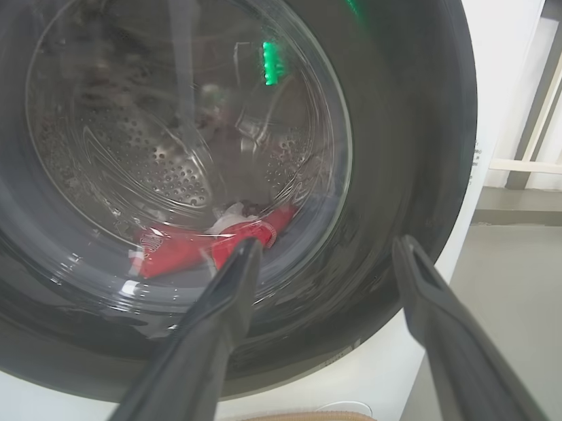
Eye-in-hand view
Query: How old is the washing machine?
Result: The photo doesn't show how old the washing machine is, so I can't tell.
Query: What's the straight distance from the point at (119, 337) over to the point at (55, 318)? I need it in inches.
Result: 2.4 in.
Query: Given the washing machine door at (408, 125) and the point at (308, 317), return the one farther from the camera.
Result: The point at (308, 317).
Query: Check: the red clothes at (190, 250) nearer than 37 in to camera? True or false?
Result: True.
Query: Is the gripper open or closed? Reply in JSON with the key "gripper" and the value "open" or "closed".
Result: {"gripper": "open"}
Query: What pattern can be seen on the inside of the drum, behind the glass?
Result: The inside of the drum has a pattern of many small round holes.
